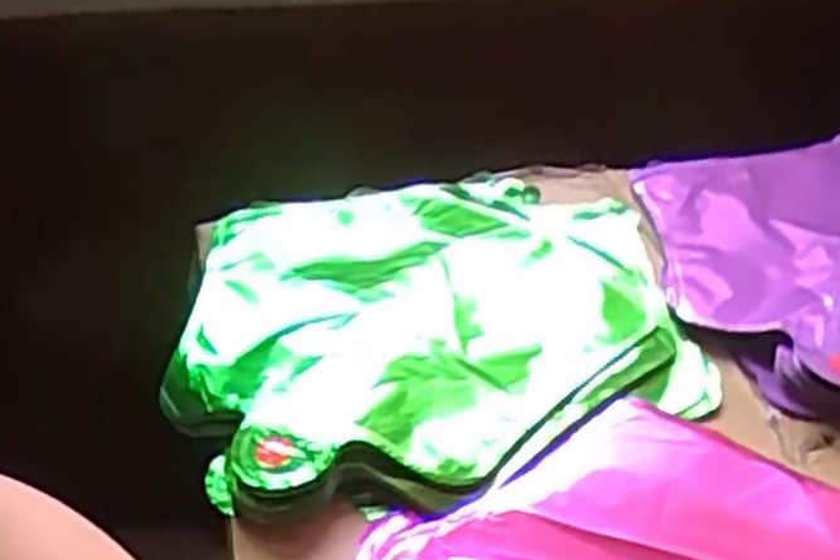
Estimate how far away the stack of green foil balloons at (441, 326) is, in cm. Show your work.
Edges: (161, 410), (689, 340)
Actual size ~ 26.5 cm
Size in the image = sqrt((689 - 161)**2 + (410 - 340)**2) = 533 px
Focal length ~ 1010 px
Depth = focal length * actual size / size in the image = 1010 * 26.5 / 533 = 50.2 cm
